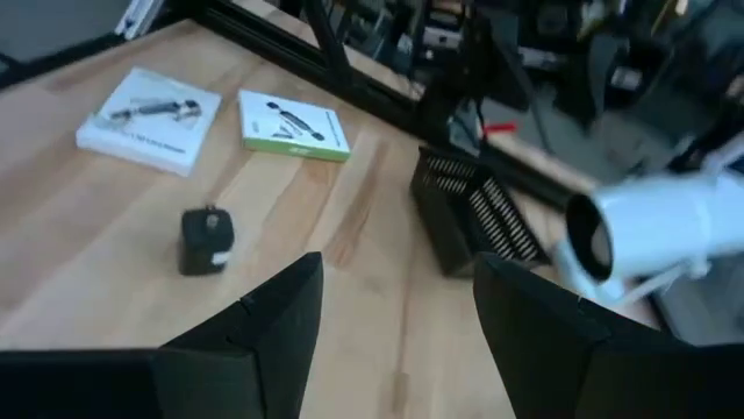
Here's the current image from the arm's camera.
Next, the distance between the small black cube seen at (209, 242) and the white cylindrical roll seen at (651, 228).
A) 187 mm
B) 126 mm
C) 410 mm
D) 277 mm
C
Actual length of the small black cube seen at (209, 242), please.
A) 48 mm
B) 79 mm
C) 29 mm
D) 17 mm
A
